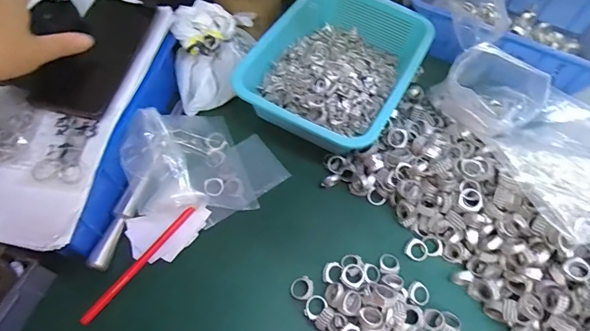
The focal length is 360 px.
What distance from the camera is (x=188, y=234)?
1.365 feet

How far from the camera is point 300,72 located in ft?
1.513

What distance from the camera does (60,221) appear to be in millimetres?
334

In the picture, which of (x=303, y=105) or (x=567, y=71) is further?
(x=567, y=71)

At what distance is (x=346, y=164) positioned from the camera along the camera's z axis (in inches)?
17.94

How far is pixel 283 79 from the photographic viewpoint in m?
0.469

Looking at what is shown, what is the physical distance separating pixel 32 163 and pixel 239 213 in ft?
0.680

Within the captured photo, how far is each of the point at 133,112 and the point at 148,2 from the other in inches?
5.53

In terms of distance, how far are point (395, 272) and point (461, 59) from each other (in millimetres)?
255

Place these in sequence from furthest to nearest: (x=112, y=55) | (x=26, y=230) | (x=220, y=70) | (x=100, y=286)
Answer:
(x=220, y=70) > (x=112, y=55) > (x=100, y=286) > (x=26, y=230)

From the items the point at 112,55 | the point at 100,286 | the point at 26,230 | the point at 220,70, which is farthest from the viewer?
the point at 220,70

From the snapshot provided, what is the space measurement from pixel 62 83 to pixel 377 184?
355mm

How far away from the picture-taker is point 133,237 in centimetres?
41.0

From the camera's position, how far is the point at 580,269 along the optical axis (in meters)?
0.339

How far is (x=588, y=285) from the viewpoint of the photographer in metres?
0.329

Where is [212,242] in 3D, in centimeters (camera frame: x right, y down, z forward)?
(-9.3, 8.8, 41.8)

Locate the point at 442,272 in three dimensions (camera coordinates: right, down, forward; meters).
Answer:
(0.170, 0.123, 0.408)

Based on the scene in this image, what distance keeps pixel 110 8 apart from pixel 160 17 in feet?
0.193

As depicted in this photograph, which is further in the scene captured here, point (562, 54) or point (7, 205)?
point (562, 54)

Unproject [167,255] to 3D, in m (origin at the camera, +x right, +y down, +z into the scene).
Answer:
(-0.139, 0.100, 0.405)

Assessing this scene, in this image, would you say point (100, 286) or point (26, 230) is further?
point (100, 286)

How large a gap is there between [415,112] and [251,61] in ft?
0.744

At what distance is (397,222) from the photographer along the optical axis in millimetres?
436
